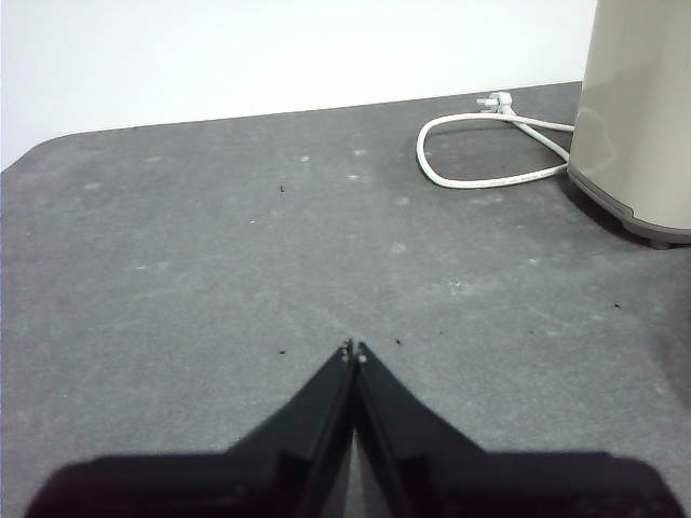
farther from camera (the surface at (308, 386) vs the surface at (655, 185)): the surface at (655, 185)
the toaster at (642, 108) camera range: 0.34 metres
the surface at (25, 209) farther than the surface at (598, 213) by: 0.08 metres
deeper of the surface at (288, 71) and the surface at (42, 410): the surface at (288, 71)
